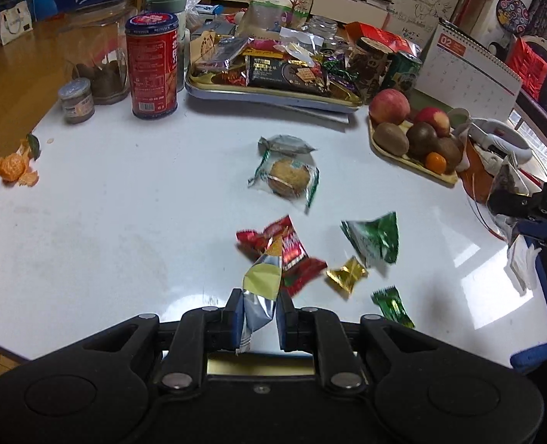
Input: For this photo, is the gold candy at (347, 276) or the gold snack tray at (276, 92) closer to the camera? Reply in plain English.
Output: Of the gold candy at (347, 276) and the gold snack tray at (276, 92), the lower depth value goes to the gold candy.
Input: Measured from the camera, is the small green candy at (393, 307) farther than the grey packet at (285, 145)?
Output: No
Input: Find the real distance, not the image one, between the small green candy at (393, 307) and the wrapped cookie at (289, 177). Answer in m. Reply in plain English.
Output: The wrapped cookie at (289, 177) lies at a distance from the small green candy at (393, 307) of about 0.192 m.
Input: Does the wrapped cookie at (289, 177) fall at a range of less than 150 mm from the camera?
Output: No
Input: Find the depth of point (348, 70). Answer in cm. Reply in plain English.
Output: Point (348, 70) is at a depth of 50.6 cm.
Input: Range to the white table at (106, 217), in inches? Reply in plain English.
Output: The white table at (106, 217) sits 11.2 in from the camera.
